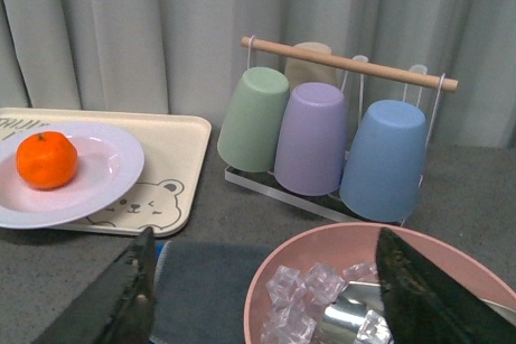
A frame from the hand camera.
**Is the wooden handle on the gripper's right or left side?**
Right

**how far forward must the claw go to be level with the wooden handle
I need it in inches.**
About 15.4 inches

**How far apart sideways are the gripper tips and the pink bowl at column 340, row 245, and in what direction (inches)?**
Right: 3.7 inches

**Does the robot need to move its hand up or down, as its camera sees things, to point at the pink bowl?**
Down

